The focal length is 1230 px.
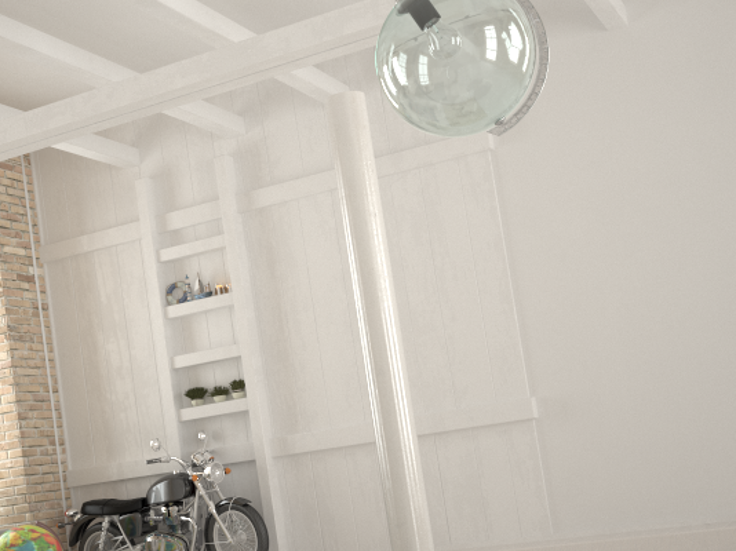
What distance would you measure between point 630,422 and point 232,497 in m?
3.36

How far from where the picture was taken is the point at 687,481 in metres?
9.57

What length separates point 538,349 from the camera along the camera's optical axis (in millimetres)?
10102

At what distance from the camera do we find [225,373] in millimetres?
11146

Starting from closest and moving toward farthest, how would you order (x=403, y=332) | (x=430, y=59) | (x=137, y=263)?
(x=430, y=59) < (x=403, y=332) < (x=137, y=263)

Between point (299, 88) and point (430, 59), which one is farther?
point (299, 88)

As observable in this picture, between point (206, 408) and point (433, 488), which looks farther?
point (206, 408)

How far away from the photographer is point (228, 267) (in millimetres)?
11231

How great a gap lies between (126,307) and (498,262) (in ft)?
12.0

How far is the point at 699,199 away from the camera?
9743 millimetres

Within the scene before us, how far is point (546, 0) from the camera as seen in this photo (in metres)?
10.3

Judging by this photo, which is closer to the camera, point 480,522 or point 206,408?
point 480,522

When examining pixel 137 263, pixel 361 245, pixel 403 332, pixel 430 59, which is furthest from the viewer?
pixel 137 263

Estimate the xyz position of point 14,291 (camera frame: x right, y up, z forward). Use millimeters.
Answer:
(-3372, -144, 11483)

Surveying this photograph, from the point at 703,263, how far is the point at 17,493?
6311 millimetres

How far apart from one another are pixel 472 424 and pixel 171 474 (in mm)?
2715

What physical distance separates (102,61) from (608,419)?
15.7ft

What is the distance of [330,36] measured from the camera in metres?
7.47

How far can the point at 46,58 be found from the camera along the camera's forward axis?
8597mm

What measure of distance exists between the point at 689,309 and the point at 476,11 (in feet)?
21.0

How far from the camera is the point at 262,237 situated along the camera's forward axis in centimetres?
1113

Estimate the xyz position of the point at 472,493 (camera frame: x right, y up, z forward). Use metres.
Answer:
(0.85, -1.80, 10.17)

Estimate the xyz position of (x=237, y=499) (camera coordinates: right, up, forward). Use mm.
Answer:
(-1117, -1923, 10413)
